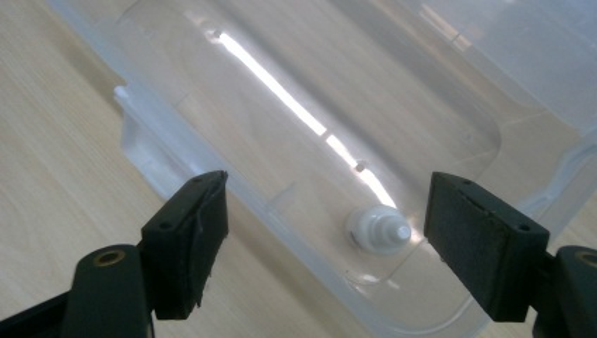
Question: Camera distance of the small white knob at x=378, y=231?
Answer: The distance from the camera to the small white knob at x=378, y=231 comes out to 23.6 cm.

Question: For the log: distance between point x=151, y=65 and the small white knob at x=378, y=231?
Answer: The 3D distance between point x=151, y=65 and the small white knob at x=378, y=231 comes to 22.7 cm.

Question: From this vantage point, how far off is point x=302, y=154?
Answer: The distance from the camera to point x=302, y=154 is 24.2 cm.

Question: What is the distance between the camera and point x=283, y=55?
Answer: Point x=283, y=55 appears at a camera distance of 25.4 cm.

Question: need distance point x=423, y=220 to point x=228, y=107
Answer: Going straight from point x=423, y=220 to point x=228, y=107 covers 17.8 cm.

